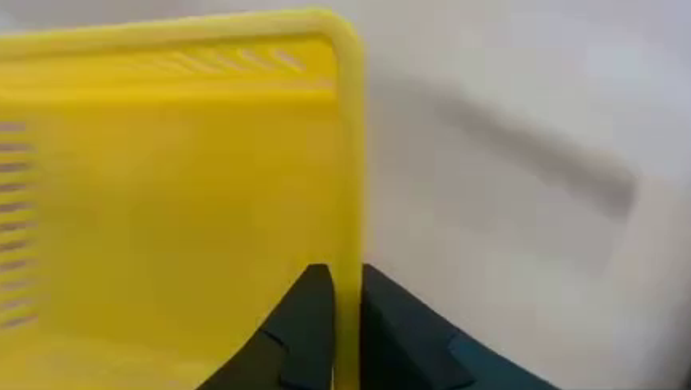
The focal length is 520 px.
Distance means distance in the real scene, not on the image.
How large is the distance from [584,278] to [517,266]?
26mm

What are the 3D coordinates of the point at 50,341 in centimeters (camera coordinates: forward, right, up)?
(18.8, -11.3, -5.6)

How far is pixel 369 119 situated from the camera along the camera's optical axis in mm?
196

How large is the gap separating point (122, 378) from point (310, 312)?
0.433ft

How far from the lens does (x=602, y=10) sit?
197 millimetres

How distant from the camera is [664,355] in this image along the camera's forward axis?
20.2 centimetres

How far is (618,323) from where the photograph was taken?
0.201m

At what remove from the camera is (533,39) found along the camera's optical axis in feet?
0.645

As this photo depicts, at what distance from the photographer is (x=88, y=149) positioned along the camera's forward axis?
0.602 ft

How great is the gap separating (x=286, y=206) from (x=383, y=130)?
0.047 meters

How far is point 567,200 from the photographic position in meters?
0.199

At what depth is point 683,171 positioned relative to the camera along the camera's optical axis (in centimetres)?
20.0

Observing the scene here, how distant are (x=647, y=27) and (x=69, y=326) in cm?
24.3

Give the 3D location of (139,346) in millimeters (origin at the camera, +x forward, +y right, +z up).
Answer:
(189, -78, -57)

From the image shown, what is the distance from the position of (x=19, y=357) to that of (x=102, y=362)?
3.0cm

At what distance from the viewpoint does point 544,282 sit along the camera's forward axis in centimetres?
20.0

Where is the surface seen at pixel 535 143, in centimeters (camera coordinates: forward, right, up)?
(19.8, 7.0, 1.9)

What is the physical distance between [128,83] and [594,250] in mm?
178
